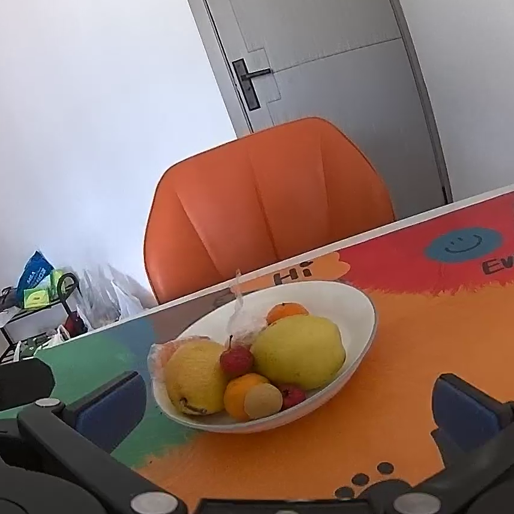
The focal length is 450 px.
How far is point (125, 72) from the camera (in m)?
1.755
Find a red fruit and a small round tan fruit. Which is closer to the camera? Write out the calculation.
Red fruit: pixel (236, 361), depth ≈ 33.6 cm
Small round tan fruit: pixel (262, 402), depth ≈ 30.4 cm
Comparison: 30.4 < 33.6
Closer: small round tan fruit
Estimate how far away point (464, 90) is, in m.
1.497
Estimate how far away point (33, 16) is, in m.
1.596
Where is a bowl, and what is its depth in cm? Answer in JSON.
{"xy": [339, 301], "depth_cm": 41.7}
